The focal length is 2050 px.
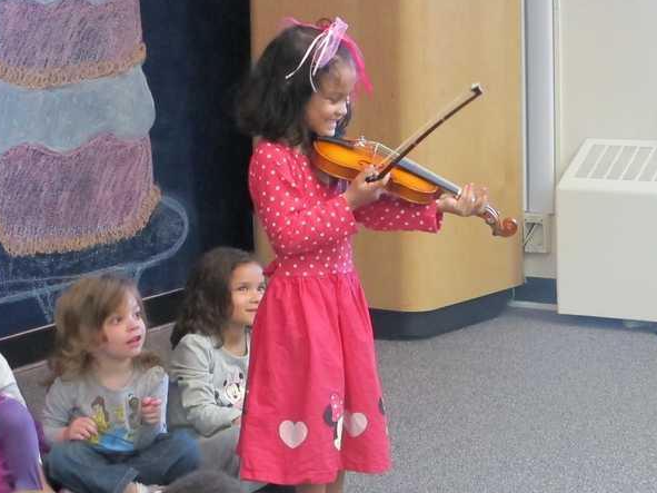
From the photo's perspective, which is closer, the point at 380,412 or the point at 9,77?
the point at 380,412

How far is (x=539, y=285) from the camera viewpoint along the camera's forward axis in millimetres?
7113

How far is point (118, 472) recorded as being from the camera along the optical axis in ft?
12.3

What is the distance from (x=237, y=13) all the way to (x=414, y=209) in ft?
12.3

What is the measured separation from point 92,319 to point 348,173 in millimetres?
813

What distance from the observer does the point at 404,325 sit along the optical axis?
20.1ft

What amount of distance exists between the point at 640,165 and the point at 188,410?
2.69 metres

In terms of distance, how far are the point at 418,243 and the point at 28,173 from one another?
1175 millimetres

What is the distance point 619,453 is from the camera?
4.38 meters

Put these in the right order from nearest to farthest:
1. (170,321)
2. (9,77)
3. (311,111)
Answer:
(311,111) < (9,77) < (170,321)

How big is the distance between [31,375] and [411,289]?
119cm

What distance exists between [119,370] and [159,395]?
0.30 ft

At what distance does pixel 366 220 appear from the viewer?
138 inches

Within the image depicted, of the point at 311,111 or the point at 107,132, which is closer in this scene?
the point at 311,111

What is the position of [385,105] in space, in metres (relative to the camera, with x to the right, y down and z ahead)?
(0.16, -0.41, 5.94)

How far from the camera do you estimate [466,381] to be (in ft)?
17.7

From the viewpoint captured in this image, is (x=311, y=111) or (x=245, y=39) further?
(x=245, y=39)

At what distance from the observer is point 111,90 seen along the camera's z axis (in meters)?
6.09

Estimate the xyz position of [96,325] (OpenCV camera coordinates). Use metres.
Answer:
(-0.43, 0.15, 3.84)

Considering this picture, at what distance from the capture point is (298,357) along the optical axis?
3291 mm

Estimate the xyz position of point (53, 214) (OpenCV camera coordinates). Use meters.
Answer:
(-0.77, -0.09, 5.81)

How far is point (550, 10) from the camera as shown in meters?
6.71

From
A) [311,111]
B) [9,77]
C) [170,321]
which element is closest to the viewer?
[311,111]
